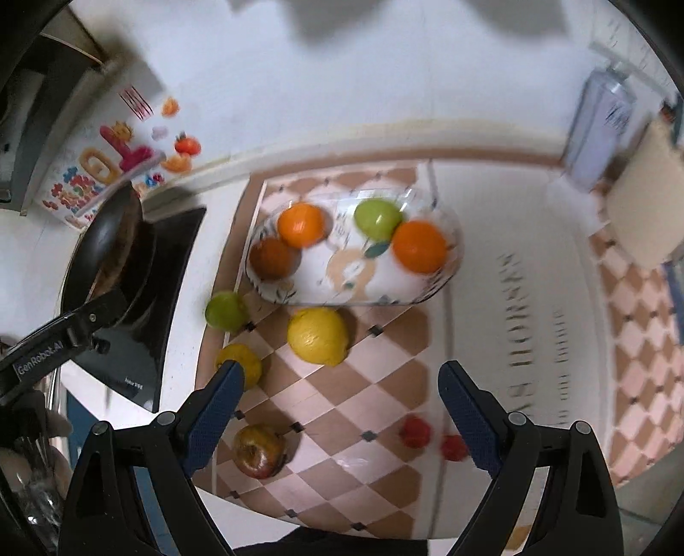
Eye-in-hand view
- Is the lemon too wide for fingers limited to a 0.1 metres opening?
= No
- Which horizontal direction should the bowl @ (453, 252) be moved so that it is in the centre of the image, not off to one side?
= left
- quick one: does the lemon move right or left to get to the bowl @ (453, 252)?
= right
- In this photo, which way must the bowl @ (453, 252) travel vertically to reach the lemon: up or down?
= down
